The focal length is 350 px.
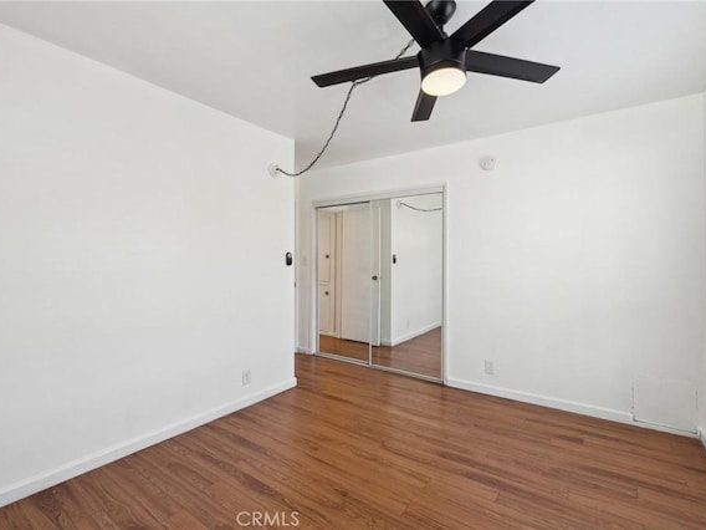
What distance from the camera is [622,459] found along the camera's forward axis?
2.16 metres

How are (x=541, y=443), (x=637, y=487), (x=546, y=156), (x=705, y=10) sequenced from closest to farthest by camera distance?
(x=705, y=10) → (x=637, y=487) → (x=541, y=443) → (x=546, y=156)

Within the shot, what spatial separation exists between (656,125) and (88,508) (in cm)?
431

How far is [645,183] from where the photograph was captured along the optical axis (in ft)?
8.36

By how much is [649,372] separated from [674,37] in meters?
2.22

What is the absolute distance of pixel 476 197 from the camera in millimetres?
3284

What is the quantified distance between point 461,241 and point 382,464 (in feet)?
6.94

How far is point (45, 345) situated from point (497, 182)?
349cm

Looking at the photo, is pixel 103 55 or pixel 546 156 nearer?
pixel 103 55

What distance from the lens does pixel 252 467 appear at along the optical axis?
6.97ft

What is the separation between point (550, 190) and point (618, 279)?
881 millimetres

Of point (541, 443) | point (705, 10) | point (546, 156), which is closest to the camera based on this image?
point (705, 10)

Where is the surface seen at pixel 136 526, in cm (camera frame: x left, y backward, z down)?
(104, -168, 125)

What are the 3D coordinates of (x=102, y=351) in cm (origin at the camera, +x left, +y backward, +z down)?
(153, -215, 53)

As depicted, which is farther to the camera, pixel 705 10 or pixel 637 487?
pixel 637 487

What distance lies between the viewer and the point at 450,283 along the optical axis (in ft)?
11.3

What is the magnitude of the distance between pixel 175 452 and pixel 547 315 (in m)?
3.02

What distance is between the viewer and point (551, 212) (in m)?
2.92

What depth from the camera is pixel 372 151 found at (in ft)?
12.1

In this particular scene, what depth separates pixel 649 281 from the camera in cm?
254

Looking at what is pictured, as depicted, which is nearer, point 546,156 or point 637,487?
point 637,487

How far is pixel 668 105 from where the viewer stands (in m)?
2.45

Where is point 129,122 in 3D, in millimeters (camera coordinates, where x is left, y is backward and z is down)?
(1438, -2264, -920)
